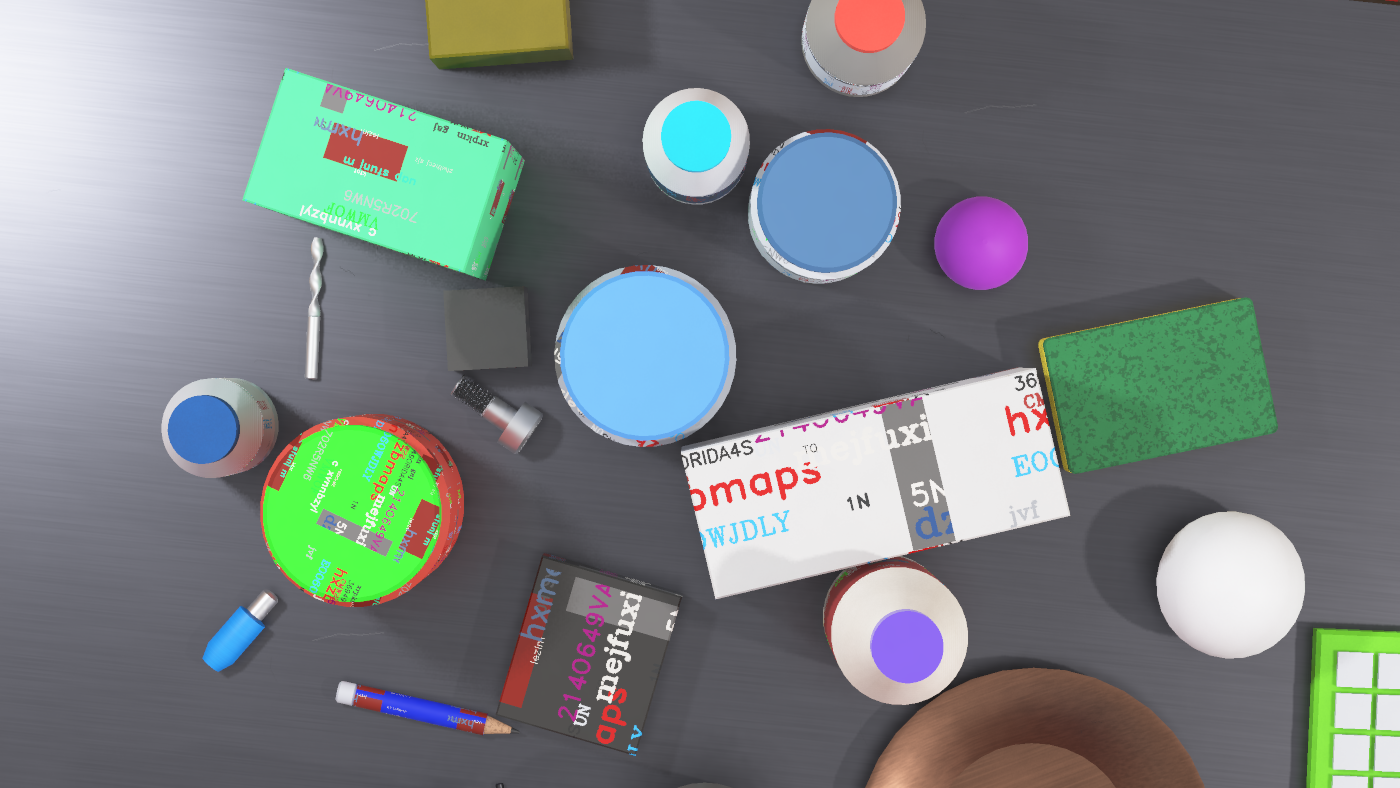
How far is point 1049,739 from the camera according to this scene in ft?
5.451

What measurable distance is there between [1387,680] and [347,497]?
486 millimetres

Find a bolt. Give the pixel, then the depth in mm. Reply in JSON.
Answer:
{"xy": [500, 414], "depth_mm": 1648}

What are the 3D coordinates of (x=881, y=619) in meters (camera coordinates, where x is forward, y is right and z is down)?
(1.499, 0.076, 0.094)

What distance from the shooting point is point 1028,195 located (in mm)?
1664

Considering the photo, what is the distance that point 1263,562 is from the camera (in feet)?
5.259

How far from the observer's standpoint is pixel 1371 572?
1.666m

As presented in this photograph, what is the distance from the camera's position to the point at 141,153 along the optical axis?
1664 mm

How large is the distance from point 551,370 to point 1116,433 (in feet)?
0.858

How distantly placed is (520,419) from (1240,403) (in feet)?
1.077

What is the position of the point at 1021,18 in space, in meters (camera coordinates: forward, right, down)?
(1.664, 0.149, -0.174)

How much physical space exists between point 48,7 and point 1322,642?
657 millimetres

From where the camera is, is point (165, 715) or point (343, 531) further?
point (165, 715)

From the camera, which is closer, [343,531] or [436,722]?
[343,531]

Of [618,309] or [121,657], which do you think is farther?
[121,657]

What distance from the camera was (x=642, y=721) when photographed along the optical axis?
1.641 metres

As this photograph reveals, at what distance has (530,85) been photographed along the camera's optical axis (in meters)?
1.664

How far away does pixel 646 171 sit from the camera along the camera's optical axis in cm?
166.4
